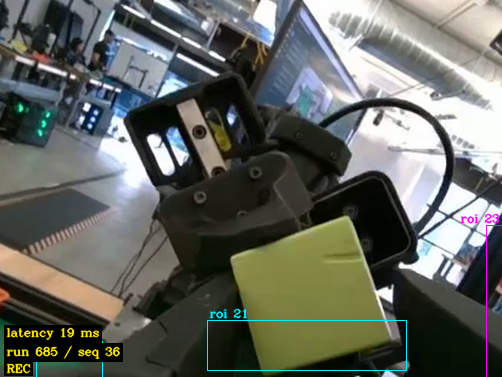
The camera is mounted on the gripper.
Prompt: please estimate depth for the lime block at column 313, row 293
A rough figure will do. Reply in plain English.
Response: In this image, the depth of the lime block at column 313, row 293 is roughly 10 centimetres.

